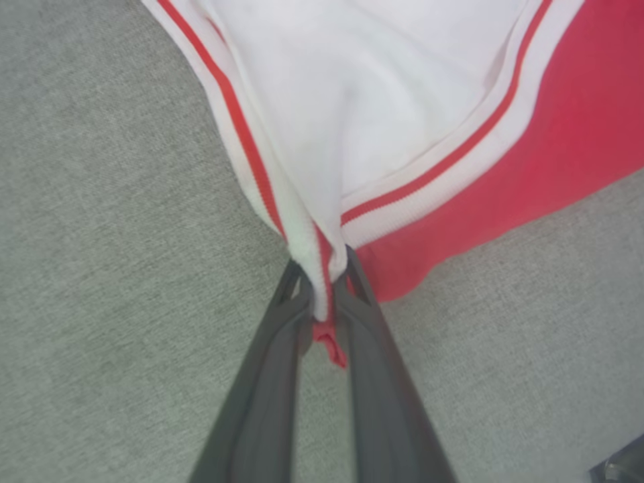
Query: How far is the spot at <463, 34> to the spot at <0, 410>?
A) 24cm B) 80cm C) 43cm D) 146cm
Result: A
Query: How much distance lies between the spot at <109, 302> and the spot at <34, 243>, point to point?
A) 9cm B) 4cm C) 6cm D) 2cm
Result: B
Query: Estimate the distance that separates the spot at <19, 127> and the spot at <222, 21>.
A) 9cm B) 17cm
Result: A
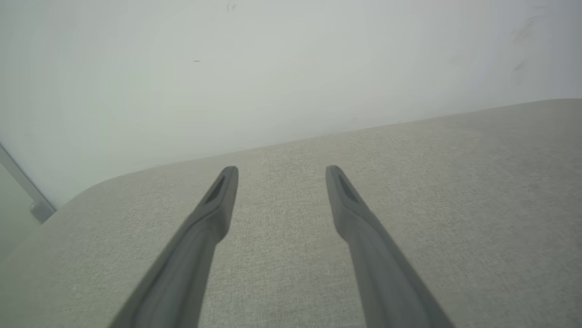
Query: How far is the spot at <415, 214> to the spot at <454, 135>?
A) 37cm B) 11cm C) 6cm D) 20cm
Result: D
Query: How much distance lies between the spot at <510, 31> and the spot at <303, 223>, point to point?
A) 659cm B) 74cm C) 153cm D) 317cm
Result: B
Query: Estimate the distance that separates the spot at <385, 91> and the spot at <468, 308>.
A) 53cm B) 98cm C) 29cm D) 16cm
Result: A
